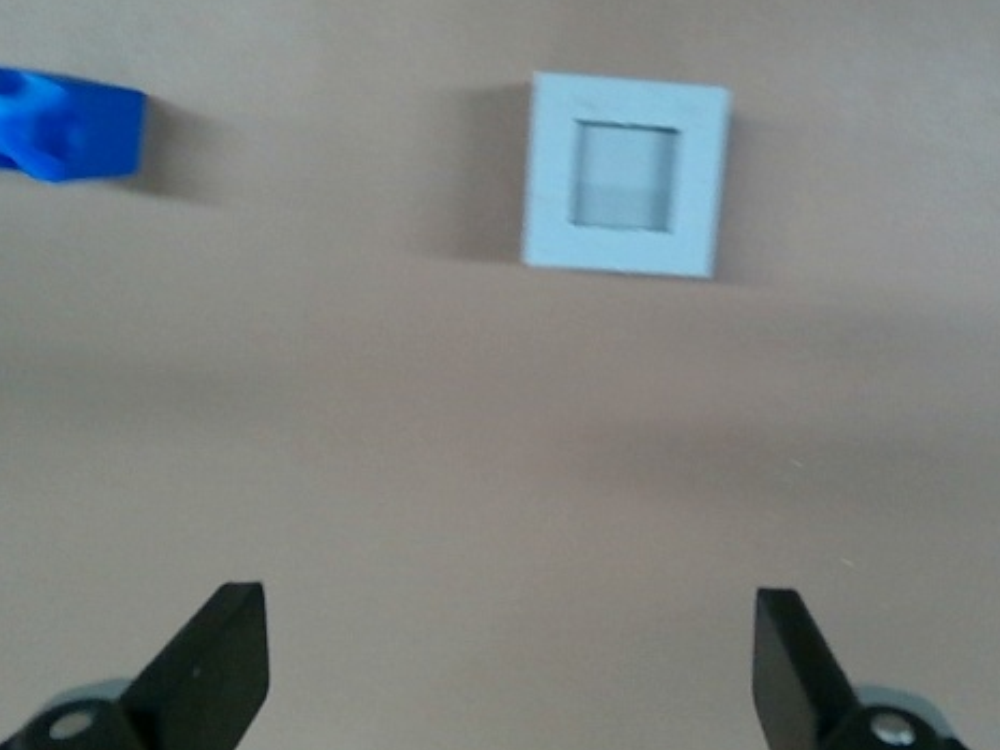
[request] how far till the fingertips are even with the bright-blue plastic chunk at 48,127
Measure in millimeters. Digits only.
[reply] 228
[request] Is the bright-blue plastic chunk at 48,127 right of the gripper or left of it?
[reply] left
